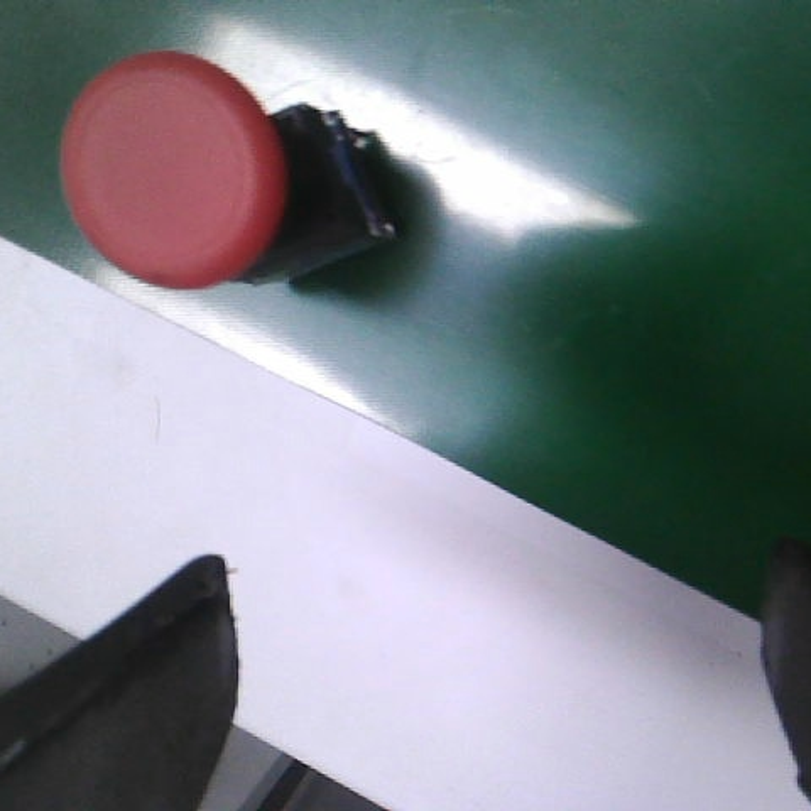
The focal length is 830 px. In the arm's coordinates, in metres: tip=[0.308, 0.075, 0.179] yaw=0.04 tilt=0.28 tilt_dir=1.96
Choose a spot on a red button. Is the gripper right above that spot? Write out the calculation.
Red button: pixel (171, 151)
Where the gripper would land: (550, 475)
Error right in the image ≈ -0.056 m
Error up in the image ≈ 0.069 m
Image right, in the arm's axes = (cos(yaw), sin(yaw)) = (cos(0.04), sin(0.04)) = (0.999, 0.040)
Image up, in the arm's axes = (-sin(yaw), cos(yaw)) = (-0.040, 0.999)
Move = error right * image right + error up * image up = -0.056 * (0.999, 0.040) + 0.069 * (-0.040, 0.999) = (-0.059, 0.067) m
Target = tip + move = (0.308, 0.075) + (-0.059, 0.067) = (0.249, 0.142) m
Distance to move = sqrt((-0.059)^2 + 0.067^2) = 0.089 m
Lined up (within 0.02 m)? 0.089 >= 0.02, so no
